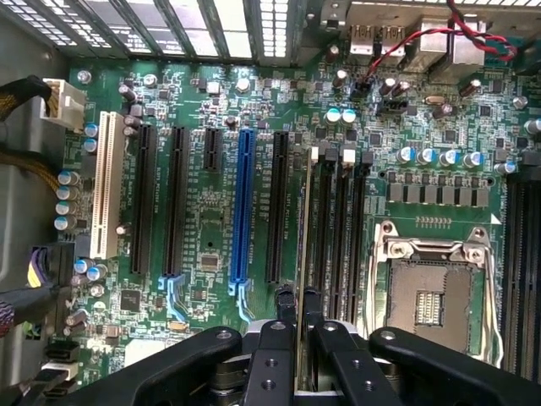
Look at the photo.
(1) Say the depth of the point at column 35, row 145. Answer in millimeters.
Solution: Around 194 millimeters.
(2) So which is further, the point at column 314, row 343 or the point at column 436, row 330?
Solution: The point at column 436, row 330.
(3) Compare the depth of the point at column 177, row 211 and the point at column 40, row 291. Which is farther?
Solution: The point at column 177, row 211.
